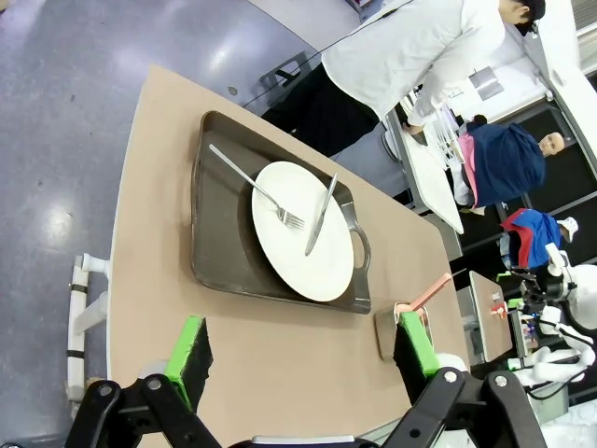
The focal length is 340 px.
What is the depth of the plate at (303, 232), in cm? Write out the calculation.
Real span ≈ 25.0 cm
Edge pixels: (266, 167), (339, 295)
Span in pixels = √((339 − 266)² + (295 − 167)²) = 147 px
Distance = focal length × real span / span in pixels = 340 × 25.0 / 147 = 57.8 cm
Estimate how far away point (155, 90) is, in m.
0.458
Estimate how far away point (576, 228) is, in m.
2.553
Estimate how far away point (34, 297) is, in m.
0.840
